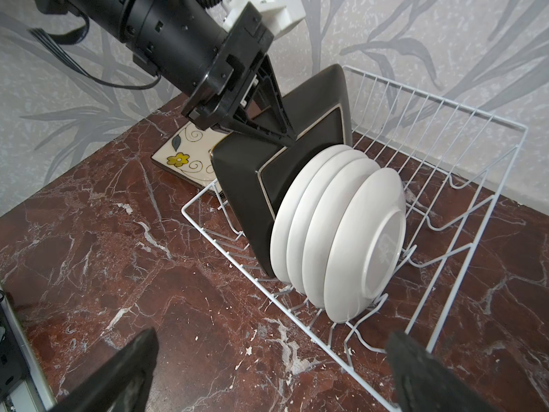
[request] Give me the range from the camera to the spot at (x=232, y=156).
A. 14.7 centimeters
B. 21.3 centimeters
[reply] B. 21.3 centimeters
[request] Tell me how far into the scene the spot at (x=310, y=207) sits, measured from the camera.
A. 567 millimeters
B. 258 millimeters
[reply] B. 258 millimeters
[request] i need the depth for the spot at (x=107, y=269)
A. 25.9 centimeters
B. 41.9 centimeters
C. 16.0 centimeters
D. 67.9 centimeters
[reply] B. 41.9 centimeters
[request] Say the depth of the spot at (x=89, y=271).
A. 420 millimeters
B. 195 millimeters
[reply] A. 420 millimeters
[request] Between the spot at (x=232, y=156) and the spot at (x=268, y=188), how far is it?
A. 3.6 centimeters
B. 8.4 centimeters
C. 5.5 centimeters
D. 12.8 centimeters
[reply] C. 5.5 centimeters
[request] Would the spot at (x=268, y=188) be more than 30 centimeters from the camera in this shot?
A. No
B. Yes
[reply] A. No
